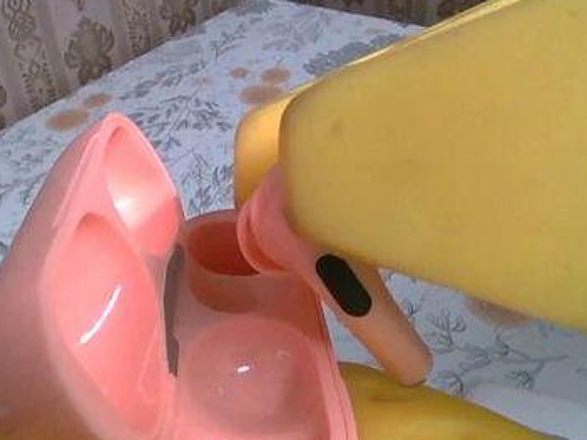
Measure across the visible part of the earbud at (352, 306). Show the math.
Real size ≈ 3.0 cm
Edge pixels: (249, 201), (422, 377)
Apparent size = sqrt((422 - 249)^2 + (377 - 201)^2) = 247 px
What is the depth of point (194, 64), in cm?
68.6
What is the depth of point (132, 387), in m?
0.07
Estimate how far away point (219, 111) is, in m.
0.60
